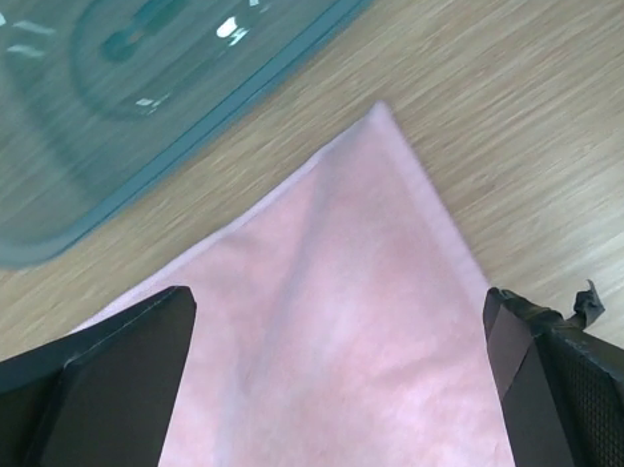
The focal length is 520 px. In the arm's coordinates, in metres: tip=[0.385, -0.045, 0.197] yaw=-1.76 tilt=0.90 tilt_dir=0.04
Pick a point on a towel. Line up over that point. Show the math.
Towel: pixel (335, 430)
Where the gripper would land: (420, 265)
Error right in the image ≈ -0.055 m
Error up in the image ≈ -0.111 m
Image right, in the arm's axes = (cos(yaw), sin(yaw)) = (cos(-1.76), sin(-1.76)) = (-0.188, -0.982)
Image up, in the arm's axes = (-sin(yaw), cos(yaw)) = (0.982, -0.188)
Move = error right × image right + error up × image up = -0.055 × (-0.188, -0.982) + (-0.111) × (0.982, -0.188) = (-0.099, 0.075) m
New position = tip + move = (0.385, -0.045) + (-0.099, 0.075) = (0.286, 0.030) m
Length of the move = √((-0.099)² + 0.075²) = 0.124 m
Lined up already (within 0.02 m)? 0.124 ≥ 0.02, so no
